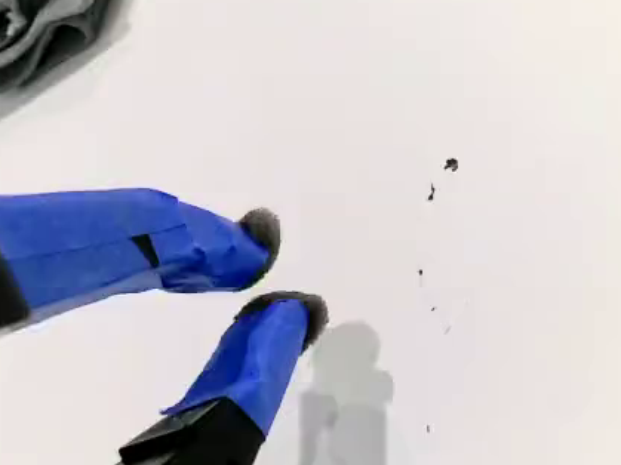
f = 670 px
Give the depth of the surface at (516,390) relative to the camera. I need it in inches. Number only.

5.2

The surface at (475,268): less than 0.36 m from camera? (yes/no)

yes

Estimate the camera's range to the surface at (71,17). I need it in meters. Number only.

0.297

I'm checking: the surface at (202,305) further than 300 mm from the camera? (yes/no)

no

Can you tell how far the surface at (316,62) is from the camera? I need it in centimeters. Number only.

20.4

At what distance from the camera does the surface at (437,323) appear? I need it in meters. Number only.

0.147

